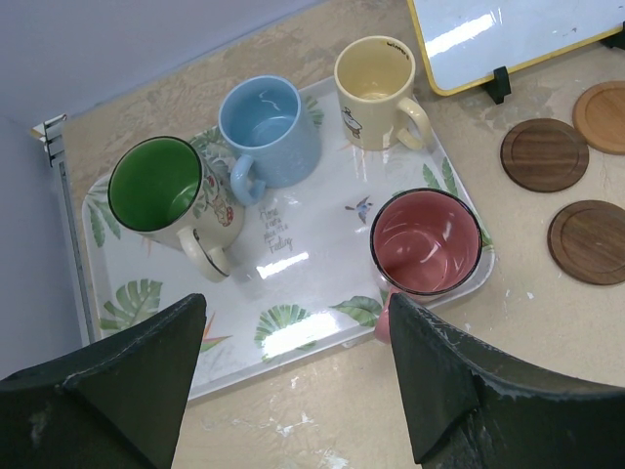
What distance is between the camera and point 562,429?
5.0 centimetres

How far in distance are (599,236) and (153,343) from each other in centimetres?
43.9

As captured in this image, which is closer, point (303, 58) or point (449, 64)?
point (449, 64)

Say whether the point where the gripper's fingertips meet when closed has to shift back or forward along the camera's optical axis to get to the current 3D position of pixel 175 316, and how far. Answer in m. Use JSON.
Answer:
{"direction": "back", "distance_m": 0.032}

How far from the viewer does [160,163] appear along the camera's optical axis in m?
0.410

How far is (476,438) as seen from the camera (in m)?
0.071

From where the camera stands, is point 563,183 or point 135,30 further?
point 135,30

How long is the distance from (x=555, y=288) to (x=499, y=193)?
114 millimetres

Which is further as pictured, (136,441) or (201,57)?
(201,57)

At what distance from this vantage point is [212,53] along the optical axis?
550 mm

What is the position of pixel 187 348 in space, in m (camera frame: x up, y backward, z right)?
(-0.037, -0.127, -0.043)

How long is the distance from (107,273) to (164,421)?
1.417 feet

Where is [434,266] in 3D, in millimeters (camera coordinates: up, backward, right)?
(-30, -402, 123)

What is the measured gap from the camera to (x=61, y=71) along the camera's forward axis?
52.4cm

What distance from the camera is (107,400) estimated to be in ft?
0.256

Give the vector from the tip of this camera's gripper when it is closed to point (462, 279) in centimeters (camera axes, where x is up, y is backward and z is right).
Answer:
(-0.7, -14.0, 11.8)

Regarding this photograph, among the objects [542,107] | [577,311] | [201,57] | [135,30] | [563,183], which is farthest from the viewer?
[201,57]

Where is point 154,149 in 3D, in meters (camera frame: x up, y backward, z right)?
(0.091, -0.391, -0.168)

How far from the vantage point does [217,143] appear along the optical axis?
1.635 ft

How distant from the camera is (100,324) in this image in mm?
451

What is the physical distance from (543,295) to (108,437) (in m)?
0.413

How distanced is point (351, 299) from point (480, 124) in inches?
10.11

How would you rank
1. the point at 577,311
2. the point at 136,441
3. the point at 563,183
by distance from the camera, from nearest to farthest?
the point at 136,441 → the point at 577,311 → the point at 563,183

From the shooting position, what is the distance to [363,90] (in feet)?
1.441

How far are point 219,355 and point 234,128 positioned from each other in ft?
0.837

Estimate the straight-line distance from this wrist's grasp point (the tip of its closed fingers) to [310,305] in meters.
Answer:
0.276

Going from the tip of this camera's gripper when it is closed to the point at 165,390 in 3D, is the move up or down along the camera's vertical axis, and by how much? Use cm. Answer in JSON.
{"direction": "down", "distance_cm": 1.9}
